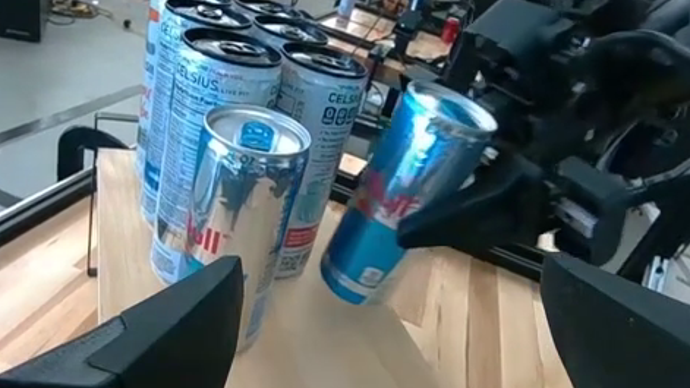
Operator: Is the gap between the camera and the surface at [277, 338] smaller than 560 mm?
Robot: Yes
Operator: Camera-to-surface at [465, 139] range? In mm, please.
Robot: 242 mm
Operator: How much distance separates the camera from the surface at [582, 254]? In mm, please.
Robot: 242 mm
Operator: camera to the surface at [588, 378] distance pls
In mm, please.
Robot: 87 mm
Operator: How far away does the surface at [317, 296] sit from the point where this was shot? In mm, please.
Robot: 345 mm
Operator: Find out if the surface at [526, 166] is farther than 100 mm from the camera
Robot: Yes
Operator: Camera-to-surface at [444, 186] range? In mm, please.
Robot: 256 mm
